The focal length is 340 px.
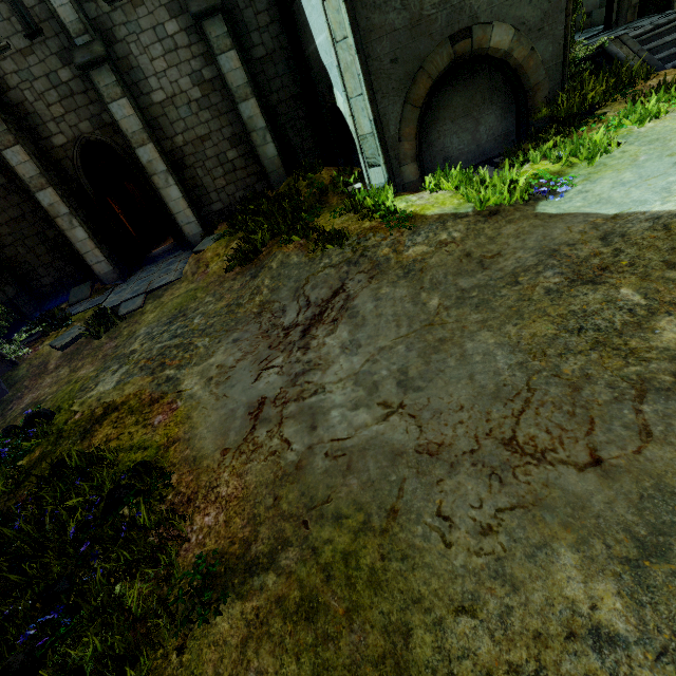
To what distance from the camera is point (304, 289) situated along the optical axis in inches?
245

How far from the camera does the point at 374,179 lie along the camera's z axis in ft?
25.5

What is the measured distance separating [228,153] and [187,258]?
3625mm

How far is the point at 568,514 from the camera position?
2.42 metres

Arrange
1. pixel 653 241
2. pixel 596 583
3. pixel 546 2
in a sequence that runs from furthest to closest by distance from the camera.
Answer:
1. pixel 546 2
2. pixel 653 241
3. pixel 596 583

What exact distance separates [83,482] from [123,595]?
1863 millimetres

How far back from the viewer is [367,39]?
6.30 m

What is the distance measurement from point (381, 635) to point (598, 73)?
11.4 metres

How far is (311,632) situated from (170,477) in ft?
7.39

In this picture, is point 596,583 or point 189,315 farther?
point 189,315

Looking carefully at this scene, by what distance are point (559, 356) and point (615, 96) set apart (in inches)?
313

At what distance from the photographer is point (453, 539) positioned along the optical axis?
2521mm

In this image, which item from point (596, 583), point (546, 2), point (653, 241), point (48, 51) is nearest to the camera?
point (596, 583)

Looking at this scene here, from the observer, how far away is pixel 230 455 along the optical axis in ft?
12.7

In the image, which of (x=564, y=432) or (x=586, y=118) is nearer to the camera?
(x=564, y=432)

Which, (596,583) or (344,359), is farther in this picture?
(344,359)

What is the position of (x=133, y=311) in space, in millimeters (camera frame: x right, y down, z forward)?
(-5598, -738, 9258)

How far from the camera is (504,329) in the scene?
3.95 metres

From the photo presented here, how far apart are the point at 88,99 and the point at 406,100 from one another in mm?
9143

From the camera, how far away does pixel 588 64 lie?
8508 mm

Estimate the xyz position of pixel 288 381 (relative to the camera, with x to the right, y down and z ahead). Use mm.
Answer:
(-657, 587, 4523)

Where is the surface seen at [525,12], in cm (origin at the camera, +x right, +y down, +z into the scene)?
(367, -637, 661)

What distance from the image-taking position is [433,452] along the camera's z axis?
3.08 metres
